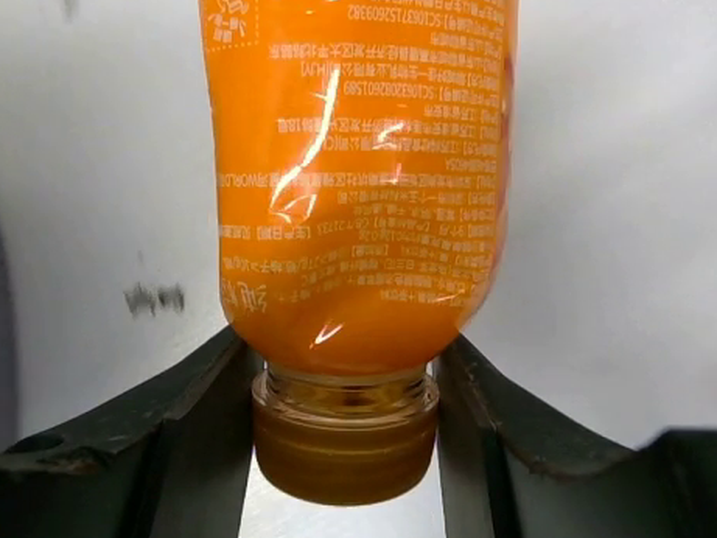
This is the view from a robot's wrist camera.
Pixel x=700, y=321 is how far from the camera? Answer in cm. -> 28.8
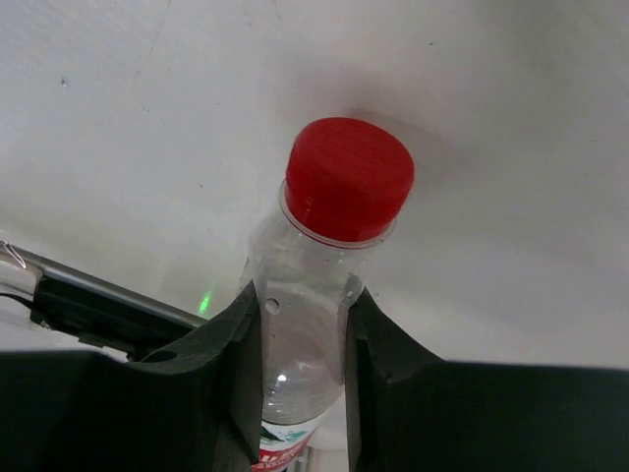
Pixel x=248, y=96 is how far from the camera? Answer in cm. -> 11.5
